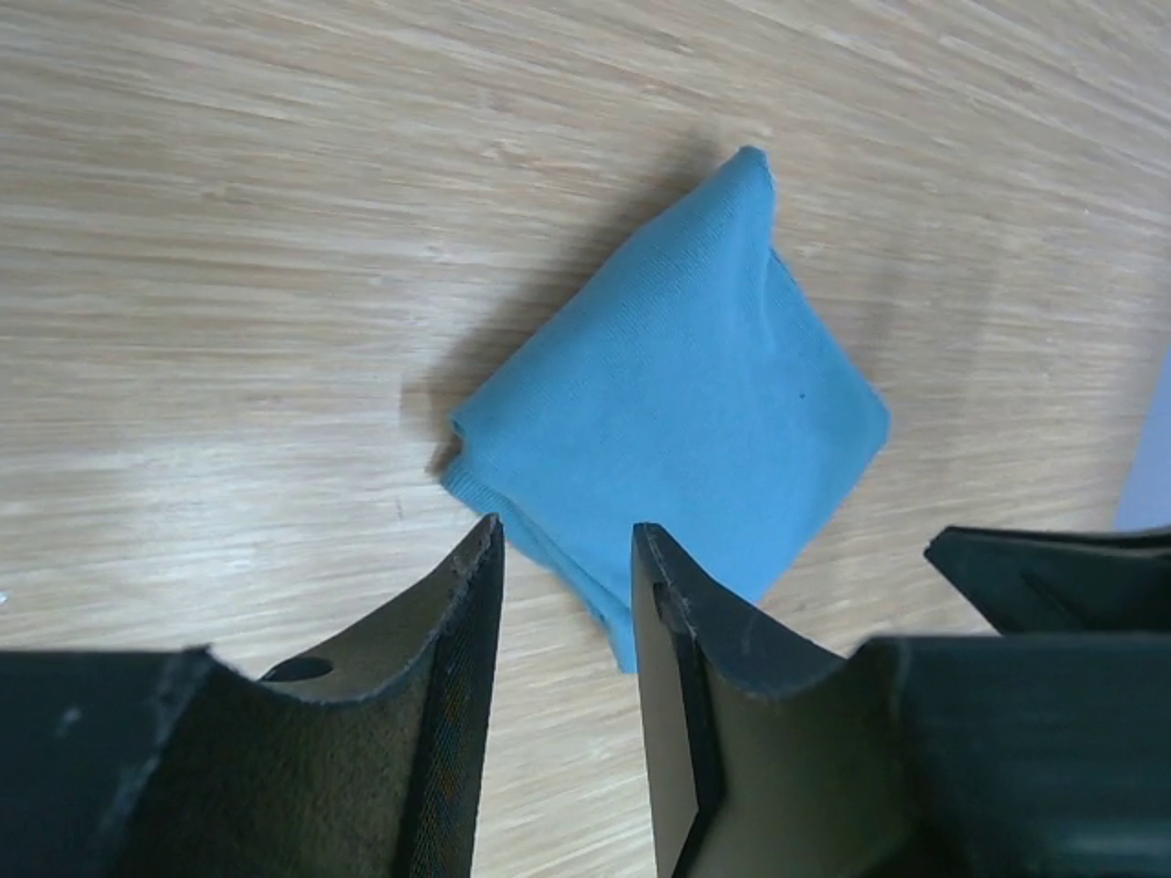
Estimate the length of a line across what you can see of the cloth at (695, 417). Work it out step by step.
Actual size: about 15.4 cm
Edge pixels: (544, 564), (808, 308)
Apparent size = sqrt((808 - 544)^2 + (564 - 308)^2) = 368 px
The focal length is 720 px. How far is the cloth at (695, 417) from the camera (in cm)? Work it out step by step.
Distance = focal length * actual size / apparent size = 720 * 15.4 / 368 = 30.1 cm
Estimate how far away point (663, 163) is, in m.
0.279
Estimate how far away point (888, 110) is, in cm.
33.5
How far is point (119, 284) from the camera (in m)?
0.198
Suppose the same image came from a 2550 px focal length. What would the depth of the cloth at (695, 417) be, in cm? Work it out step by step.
Distance = focal length * actual size / apparent size = 2550 * 15.4 / 368 = 106.7 cm
